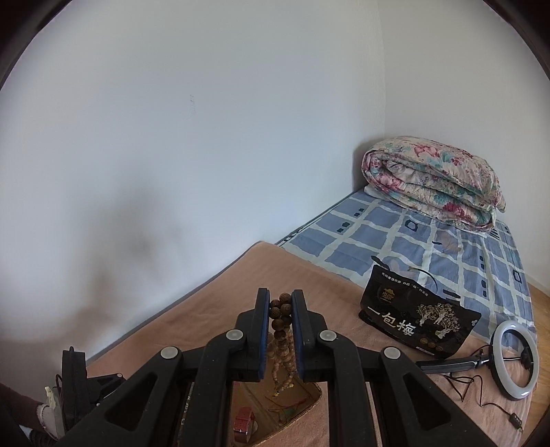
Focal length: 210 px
| estimated 3D distance, the point at [255, 216] to the point at [327, 284] | 10.6 in |
| camera depth of the point at [255, 216] | 23.3 in |
| closer to viewer the point at [241, 337] vs the point at [248, 256] | the point at [241, 337] |
| spatial distance the point at [445, 246] to the point at [241, 337] | 33.3 in |
